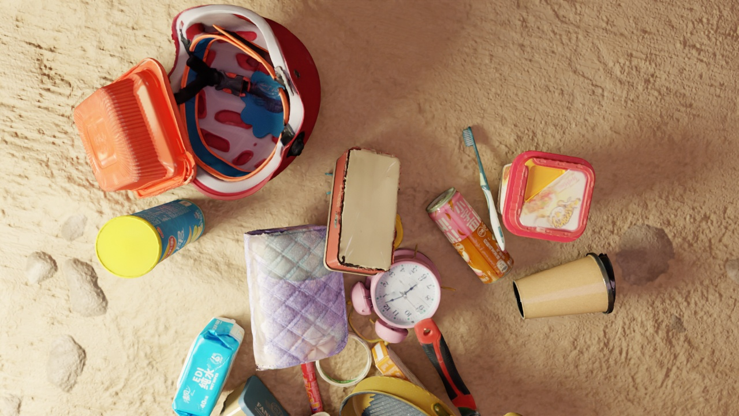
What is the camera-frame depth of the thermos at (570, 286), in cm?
79.4
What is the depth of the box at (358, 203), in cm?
73.4
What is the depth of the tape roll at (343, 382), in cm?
82.1
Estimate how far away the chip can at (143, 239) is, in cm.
68.6
